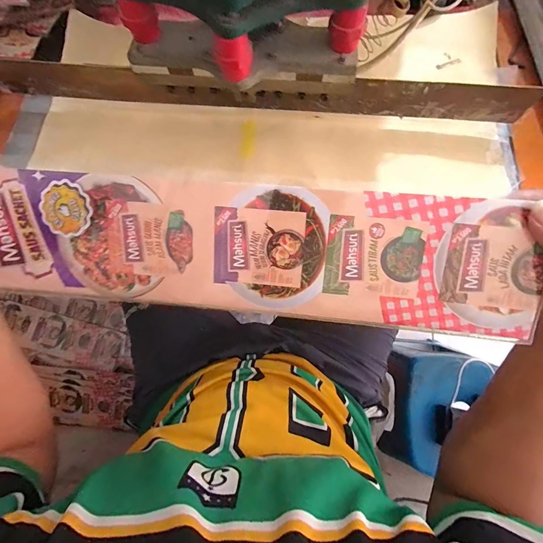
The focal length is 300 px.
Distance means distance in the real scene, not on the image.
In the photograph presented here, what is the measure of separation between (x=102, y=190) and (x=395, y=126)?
395mm

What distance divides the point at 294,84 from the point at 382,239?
8.61 inches

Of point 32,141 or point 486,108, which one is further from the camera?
point 32,141

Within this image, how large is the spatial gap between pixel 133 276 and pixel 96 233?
56mm

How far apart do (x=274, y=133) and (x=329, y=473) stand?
1.343 feet

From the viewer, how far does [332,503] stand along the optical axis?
9.49 inches

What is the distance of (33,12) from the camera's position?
16.36 inches

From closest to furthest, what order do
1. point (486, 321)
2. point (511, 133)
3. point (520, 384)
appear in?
point (486, 321), point (520, 384), point (511, 133)

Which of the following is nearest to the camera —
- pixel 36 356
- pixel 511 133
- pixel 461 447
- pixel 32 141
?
pixel 461 447

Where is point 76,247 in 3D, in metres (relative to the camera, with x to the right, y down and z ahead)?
(-0.201, -0.027, 0.304)

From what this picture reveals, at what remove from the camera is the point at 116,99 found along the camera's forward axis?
1.421 ft

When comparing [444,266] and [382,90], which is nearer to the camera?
[444,266]

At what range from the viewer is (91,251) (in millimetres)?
306

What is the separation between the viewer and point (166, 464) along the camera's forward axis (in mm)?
264

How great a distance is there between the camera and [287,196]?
0.27 m

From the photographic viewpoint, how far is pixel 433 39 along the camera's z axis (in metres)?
0.43

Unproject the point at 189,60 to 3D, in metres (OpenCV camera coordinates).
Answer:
(-0.096, -0.247, 0.325)

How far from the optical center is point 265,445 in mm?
322

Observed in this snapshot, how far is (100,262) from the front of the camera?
30.8 cm

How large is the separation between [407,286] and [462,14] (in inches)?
17.87

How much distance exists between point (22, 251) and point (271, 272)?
0.26m

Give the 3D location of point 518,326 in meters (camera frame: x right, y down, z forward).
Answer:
(0.227, 0.048, 0.278)

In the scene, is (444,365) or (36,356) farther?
(36,356)
